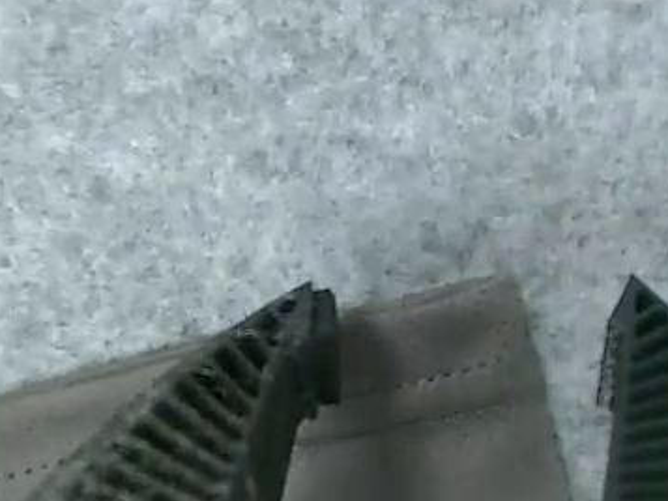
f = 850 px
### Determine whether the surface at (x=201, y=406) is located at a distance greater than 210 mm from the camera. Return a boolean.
false

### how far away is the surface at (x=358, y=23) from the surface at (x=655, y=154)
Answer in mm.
49

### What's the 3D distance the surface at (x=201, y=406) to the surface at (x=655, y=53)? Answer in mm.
84

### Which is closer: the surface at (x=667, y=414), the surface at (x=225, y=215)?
surface at (x=667, y=414)

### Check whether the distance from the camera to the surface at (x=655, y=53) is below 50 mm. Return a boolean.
false

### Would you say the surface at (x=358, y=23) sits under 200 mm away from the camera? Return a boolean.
true

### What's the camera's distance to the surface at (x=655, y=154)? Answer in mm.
127

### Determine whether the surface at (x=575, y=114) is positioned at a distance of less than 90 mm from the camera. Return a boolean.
false

